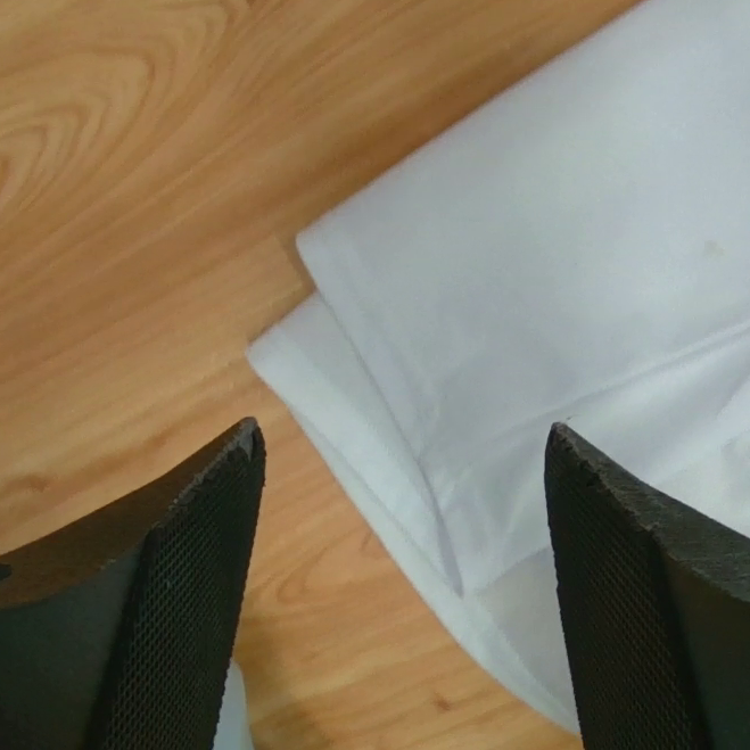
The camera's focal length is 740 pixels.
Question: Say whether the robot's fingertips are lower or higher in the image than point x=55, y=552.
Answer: higher

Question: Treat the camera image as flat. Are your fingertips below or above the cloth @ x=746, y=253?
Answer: below

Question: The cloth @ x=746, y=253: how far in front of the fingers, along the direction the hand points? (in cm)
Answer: approx. 12.9 cm

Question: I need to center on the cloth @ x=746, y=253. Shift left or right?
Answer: right

